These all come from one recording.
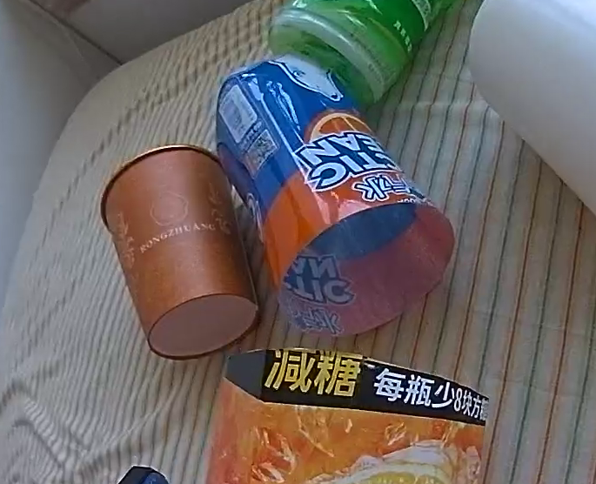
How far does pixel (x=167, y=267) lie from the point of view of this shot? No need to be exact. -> 22 centimetres
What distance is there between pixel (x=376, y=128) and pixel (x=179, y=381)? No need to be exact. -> 16 centimetres
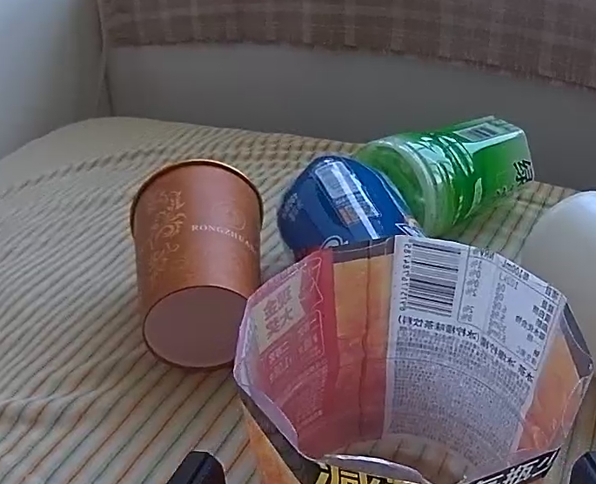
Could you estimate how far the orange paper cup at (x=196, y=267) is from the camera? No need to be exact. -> 21 centimetres
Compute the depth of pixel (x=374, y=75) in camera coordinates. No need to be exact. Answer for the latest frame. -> 52 centimetres
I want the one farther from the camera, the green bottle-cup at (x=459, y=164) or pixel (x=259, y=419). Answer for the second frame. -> the green bottle-cup at (x=459, y=164)
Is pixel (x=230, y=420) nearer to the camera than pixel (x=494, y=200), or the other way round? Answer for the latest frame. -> pixel (x=230, y=420)
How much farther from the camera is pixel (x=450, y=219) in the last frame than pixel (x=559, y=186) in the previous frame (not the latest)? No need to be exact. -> 11 centimetres
